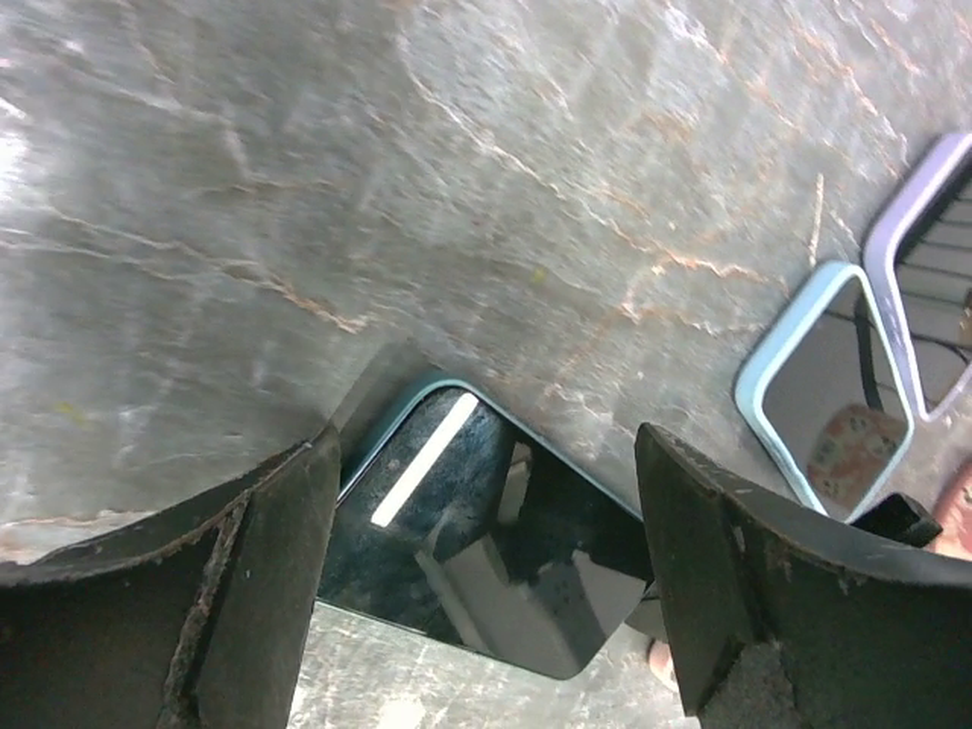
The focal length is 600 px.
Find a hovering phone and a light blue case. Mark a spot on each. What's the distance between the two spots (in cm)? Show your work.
Hovering phone: pixel (474, 539), depth ≈ 17.9 cm
Light blue case: pixel (831, 274), depth ≈ 23.4 cm
Offset across the image ≈ 16.5 cm
Depth offset = 23.4 - 17.9 = 5.5 cm
Straight-line distance = √(offset across the image² + depth offset²) = √(16.5² + 5.5²) = 17.4 cm
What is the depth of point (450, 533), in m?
0.173
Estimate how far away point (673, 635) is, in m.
0.119
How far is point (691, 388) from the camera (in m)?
0.225
